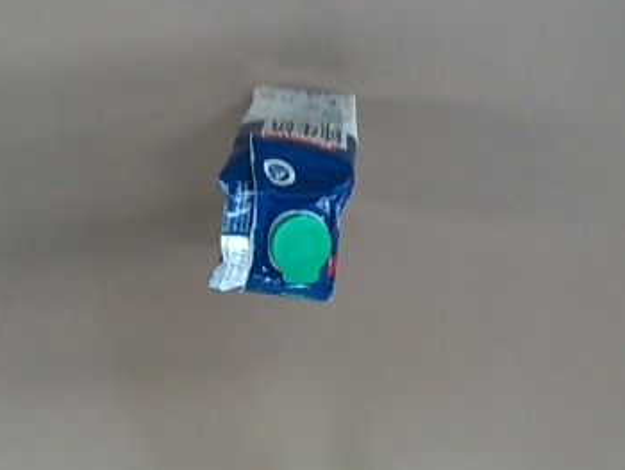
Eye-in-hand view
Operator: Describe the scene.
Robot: A blue and white carton with a round green cap is seen from above, near the middle of the view. It is on a plain grey-brown surface with nothing else around it. The image is slightly blurry, and the printing on the carton is hard to read.
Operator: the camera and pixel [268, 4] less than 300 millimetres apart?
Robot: No.
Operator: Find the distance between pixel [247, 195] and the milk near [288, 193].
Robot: 21 millimetres.
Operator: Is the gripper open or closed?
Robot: Can't tell; no gripper is visible.
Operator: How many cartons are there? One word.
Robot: One
